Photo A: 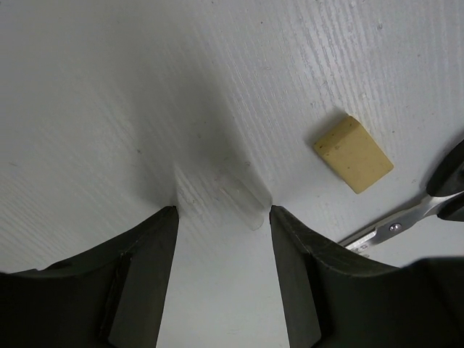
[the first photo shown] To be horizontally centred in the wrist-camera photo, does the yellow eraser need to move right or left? left
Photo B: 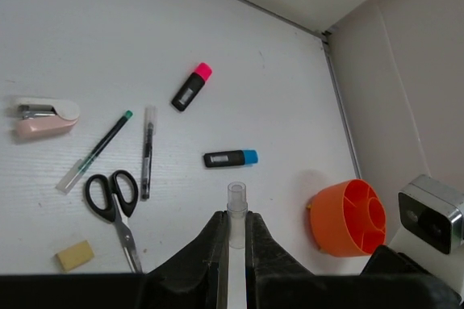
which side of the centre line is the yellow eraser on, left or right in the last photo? left
